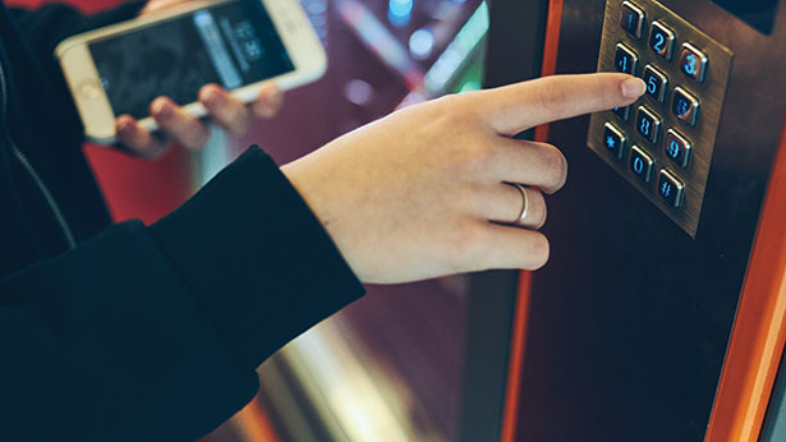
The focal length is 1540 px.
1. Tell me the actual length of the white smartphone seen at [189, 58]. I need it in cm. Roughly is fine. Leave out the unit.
14
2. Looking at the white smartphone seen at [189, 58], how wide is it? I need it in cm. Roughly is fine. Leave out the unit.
6
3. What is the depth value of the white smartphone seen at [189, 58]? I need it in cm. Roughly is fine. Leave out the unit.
88
